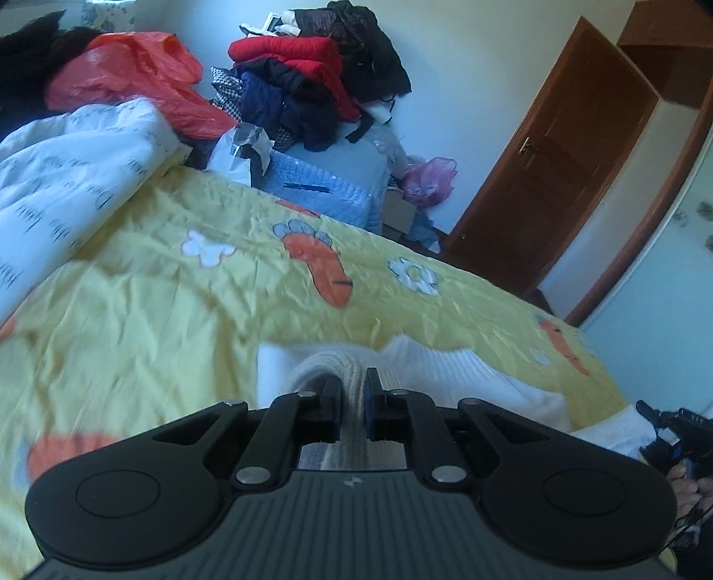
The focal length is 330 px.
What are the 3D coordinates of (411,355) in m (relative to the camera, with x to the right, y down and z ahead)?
(0.069, 0.066, 0.375)

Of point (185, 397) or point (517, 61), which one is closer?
point (185, 397)

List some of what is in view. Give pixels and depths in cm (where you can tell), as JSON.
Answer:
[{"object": "brown door", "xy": [548, 170], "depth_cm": 189.9}, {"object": "white knitted garment", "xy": [446, 370], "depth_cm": 38.8}, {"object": "red plastic bag", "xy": [134, 76], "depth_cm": 44.2}, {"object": "yellow bedspread", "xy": [156, 304], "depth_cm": 26.2}, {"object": "white printed quilt", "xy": [67, 179]}]

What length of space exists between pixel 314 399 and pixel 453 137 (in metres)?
2.184

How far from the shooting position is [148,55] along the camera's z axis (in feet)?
1.455

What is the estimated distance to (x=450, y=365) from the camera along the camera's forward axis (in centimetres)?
40.1

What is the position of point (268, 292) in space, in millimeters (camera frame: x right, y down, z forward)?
(-88, -5, 353)

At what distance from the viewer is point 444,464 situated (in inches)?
2.48

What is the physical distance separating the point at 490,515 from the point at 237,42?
180.4 cm

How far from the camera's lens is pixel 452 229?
2.260 meters

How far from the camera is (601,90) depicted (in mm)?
1481

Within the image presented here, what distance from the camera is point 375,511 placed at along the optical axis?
0.051 m

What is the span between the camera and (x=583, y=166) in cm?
182.8

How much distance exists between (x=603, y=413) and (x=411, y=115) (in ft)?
6.287

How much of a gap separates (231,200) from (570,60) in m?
2.345

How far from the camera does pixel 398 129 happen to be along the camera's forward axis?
1.897 meters

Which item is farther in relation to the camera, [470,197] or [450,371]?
[470,197]

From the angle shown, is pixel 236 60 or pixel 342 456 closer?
pixel 342 456
